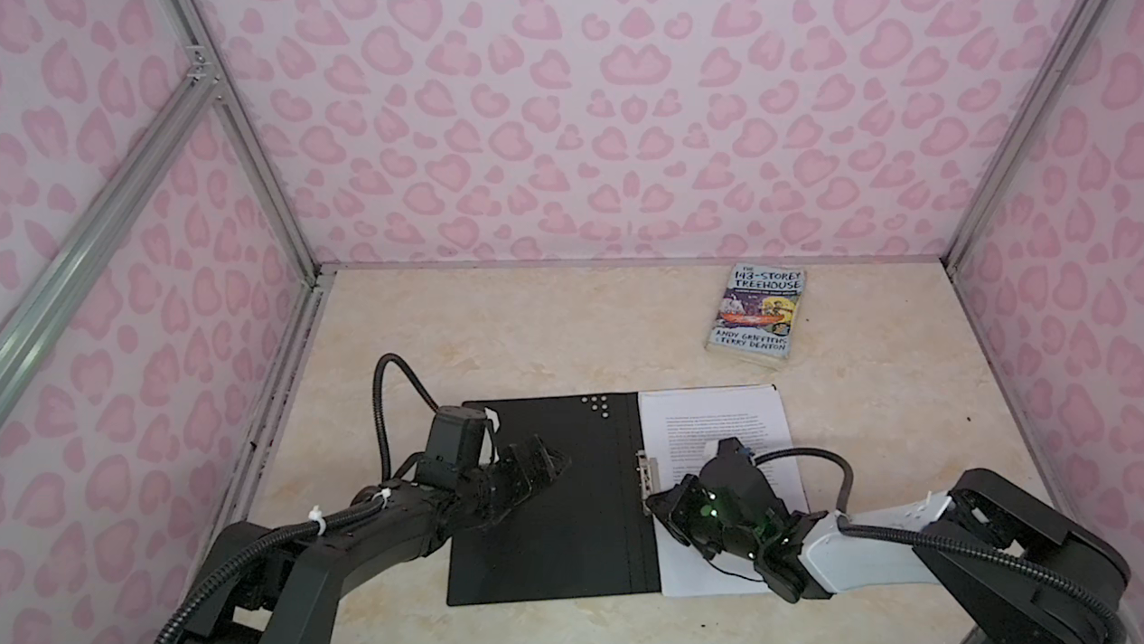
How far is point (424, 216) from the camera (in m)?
1.19
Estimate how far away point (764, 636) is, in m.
0.83
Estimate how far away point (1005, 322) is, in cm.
114.3
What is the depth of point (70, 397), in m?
0.73
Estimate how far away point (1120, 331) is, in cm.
90.2
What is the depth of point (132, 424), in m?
0.83
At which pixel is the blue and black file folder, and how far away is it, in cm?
(567, 538), 90.6 cm
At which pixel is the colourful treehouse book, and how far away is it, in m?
(757, 319), 1.121 m
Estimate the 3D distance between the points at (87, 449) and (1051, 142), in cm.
134.5
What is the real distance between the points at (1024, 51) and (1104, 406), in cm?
51.1
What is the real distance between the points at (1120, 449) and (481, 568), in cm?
86.4
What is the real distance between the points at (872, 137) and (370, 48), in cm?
77.6
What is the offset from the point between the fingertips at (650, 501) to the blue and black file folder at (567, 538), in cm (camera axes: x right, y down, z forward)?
-11.1, 4.7, -1.1
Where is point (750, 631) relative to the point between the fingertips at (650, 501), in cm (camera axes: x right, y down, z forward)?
11.7, 13.8, -8.4
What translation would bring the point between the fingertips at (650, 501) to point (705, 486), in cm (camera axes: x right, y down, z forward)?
4.4, -6.7, -19.0
